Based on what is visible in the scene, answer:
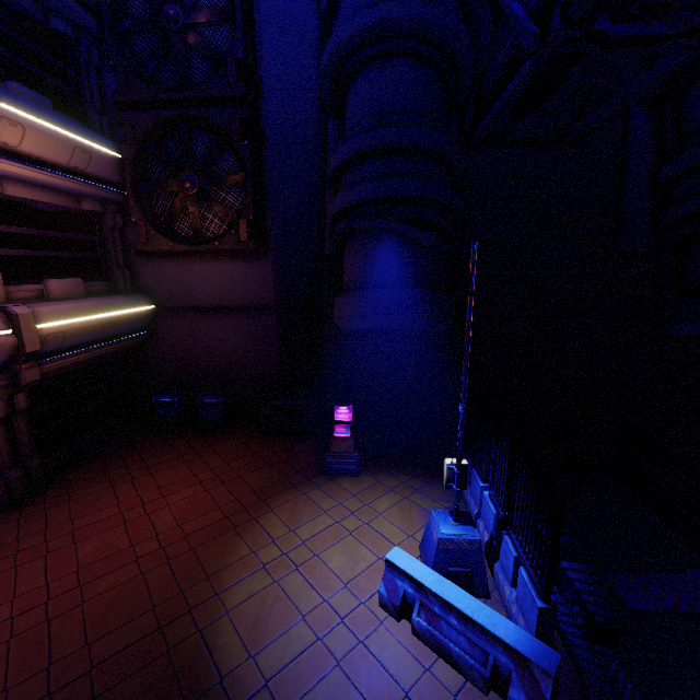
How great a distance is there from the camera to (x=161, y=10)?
972 cm

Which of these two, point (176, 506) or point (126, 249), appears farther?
point (126, 249)

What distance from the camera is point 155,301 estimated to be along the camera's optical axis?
12.5 metres

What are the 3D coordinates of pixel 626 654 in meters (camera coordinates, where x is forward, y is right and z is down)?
(5.13, 4.05, 4.47)

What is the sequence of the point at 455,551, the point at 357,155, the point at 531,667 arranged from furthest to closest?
the point at 357,155 → the point at 455,551 → the point at 531,667

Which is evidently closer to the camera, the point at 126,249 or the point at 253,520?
the point at 253,520

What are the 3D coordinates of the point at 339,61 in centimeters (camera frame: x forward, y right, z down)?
(720, -21, -592)

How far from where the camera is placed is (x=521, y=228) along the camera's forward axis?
29.6 feet

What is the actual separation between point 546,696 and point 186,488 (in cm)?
811

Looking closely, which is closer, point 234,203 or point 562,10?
point 562,10

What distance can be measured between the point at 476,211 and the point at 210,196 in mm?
7955

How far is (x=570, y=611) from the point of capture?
5625 millimetres

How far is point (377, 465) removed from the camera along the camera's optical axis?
9914 millimetres

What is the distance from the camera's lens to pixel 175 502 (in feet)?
27.6

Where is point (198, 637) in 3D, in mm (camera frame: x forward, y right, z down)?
(5324, -2304, 4368)

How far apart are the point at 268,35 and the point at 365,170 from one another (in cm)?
761

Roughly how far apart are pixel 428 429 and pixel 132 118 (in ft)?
41.2

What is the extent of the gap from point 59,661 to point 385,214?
8.63 meters

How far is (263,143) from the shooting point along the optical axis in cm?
1107

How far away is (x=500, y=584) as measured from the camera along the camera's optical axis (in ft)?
19.4

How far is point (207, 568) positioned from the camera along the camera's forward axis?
6551 millimetres

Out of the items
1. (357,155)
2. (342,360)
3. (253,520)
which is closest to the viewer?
(357,155)

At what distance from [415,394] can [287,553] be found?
5.10 metres
